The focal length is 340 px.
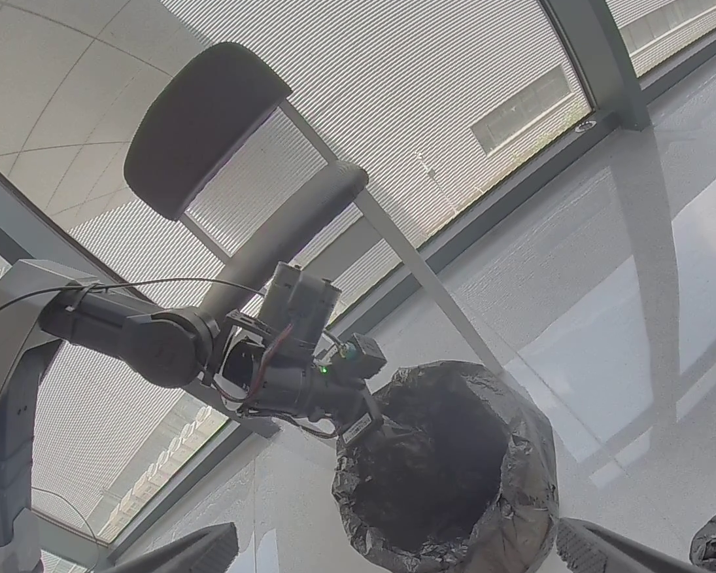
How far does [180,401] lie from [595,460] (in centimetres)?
117.5

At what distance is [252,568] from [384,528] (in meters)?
0.627

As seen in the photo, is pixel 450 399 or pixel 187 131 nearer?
pixel 450 399

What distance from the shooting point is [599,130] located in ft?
2.864

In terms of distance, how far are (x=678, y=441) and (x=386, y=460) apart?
40.6 cm

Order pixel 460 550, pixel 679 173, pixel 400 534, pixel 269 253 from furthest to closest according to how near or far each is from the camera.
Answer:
pixel 679 173
pixel 269 253
pixel 400 534
pixel 460 550

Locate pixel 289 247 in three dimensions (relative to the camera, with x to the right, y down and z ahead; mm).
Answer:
(-88, -51, 442)

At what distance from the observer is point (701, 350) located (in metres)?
0.351

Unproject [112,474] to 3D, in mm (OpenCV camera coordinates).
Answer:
(-1028, 698, 1070)

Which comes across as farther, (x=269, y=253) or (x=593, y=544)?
(x=269, y=253)

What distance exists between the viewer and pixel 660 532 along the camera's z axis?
0.241 meters

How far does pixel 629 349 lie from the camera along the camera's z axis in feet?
1.457

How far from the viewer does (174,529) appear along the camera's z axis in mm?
998

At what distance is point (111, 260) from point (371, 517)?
968 mm

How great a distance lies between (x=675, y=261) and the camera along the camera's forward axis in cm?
48.1

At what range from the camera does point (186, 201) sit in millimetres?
727

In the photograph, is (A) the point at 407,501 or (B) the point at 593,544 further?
(A) the point at 407,501

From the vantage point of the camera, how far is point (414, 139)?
90.8 cm

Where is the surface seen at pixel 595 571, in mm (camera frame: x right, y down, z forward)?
(59, 68, 52)

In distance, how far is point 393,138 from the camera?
900 mm

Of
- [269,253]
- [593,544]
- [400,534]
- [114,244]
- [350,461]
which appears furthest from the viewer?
[114,244]

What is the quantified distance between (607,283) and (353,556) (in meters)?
0.733

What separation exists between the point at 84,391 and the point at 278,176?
961 mm
